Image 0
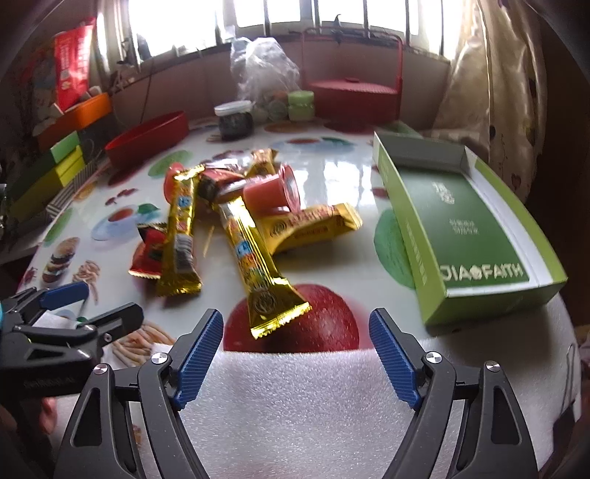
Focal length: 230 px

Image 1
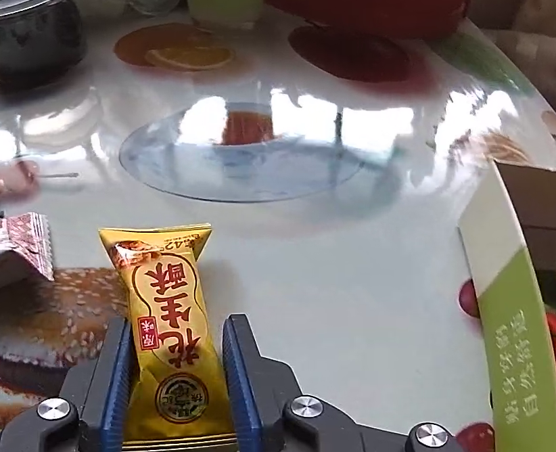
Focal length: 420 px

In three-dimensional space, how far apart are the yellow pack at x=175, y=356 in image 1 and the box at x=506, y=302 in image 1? 11.0 centimetres
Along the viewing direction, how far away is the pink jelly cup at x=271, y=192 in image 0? 17.8 centimetres
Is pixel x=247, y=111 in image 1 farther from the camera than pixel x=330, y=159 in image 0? no
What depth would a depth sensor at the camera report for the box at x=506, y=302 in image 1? 12.7 centimetres
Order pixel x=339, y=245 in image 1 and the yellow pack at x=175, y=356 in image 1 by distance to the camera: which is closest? the yellow pack at x=175, y=356 in image 1
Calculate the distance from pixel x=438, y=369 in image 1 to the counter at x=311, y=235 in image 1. 7.0 centimetres
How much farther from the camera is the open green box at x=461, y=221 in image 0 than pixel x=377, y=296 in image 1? 3.3 centimetres
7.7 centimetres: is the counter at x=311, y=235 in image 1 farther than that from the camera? yes
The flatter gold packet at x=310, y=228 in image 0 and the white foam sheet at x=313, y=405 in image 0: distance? 11.9 centimetres
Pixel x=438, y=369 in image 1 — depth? 13.1 centimetres
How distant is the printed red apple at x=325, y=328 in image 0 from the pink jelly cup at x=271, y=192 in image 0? 11.2 centimetres
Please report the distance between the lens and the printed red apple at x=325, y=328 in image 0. 13.1 centimetres
